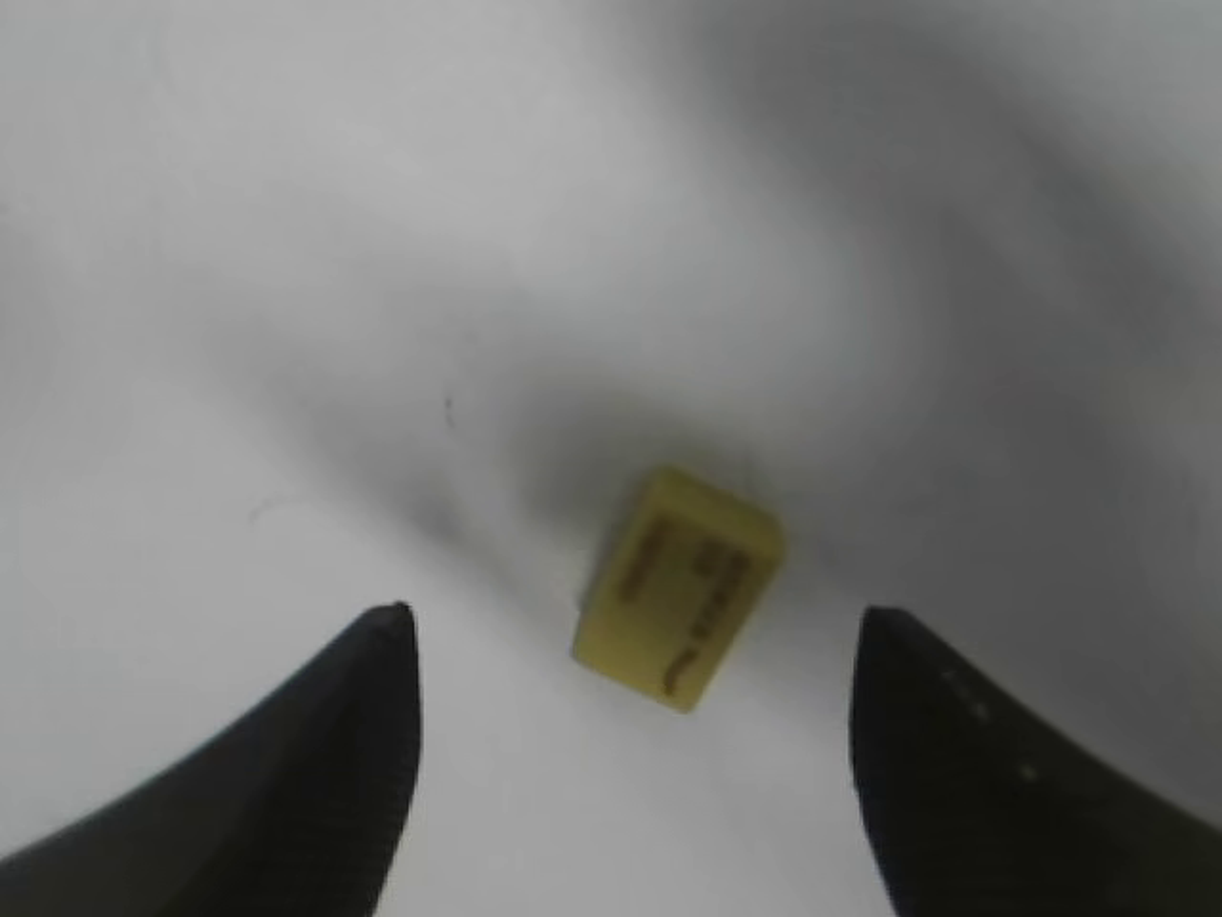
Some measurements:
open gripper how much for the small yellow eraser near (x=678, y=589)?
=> 1.0 in
